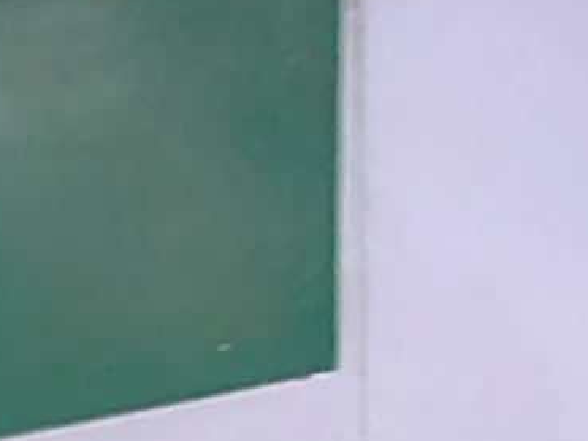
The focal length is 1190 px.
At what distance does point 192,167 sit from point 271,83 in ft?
0.167

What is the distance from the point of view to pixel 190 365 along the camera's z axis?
55.8 cm

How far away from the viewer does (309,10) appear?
523 millimetres

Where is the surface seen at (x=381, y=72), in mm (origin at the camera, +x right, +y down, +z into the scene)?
(40, -69, 562)

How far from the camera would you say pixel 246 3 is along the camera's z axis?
1.666 feet

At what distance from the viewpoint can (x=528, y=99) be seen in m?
0.617

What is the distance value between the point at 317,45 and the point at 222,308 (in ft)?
0.418

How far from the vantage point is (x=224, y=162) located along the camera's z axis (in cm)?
52.8

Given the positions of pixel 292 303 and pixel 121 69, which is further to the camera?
pixel 292 303

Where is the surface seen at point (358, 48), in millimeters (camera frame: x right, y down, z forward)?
(29, -78, 547)

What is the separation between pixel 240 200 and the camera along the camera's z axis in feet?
1.758

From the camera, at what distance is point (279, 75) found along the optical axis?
52.6 cm

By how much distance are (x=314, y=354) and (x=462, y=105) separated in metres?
0.142

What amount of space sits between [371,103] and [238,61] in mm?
76

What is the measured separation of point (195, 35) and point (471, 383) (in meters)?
0.274

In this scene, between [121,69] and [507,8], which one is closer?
[121,69]

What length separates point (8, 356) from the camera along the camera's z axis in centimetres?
52.0

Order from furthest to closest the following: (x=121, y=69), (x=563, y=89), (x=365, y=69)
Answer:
1. (x=563, y=89)
2. (x=365, y=69)
3. (x=121, y=69)

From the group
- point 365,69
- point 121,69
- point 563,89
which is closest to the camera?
point 121,69

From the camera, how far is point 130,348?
544 mm

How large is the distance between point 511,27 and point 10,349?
286mm

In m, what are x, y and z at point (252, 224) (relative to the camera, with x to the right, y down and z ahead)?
(-0.019, 0.002, 0.542)
